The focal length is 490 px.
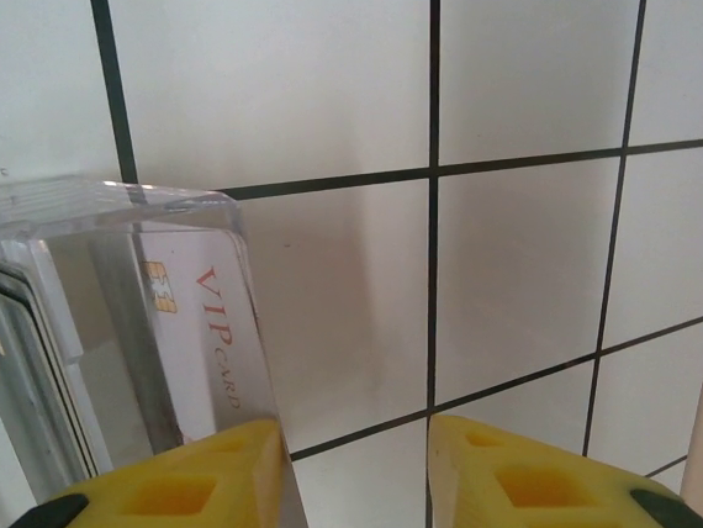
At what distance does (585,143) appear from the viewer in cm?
20.3

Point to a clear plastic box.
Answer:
[73, 332]

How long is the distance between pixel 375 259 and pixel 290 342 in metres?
0.042

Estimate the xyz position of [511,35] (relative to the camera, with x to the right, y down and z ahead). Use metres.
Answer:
(0.057, -0.082, 0.174)

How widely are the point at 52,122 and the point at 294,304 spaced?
0.284 ft

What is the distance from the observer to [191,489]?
7.1 cm

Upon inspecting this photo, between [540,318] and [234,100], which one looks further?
[540,318]

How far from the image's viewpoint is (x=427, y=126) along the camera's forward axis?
169 millimetres

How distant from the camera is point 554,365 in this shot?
9.16 inches

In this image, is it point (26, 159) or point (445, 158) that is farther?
point (445, 158)

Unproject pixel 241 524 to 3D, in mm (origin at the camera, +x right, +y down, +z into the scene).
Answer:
(-14, 34, 63)

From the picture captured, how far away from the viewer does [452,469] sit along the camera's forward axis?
0.073 meters

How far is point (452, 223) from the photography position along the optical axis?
7.26 inches

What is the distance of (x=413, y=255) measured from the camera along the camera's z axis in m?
0.181

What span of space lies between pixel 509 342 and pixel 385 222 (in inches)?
3.44

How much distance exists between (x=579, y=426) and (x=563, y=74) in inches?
6.89

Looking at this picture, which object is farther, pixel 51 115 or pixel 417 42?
pixel 417 42

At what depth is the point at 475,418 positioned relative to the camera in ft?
0.716
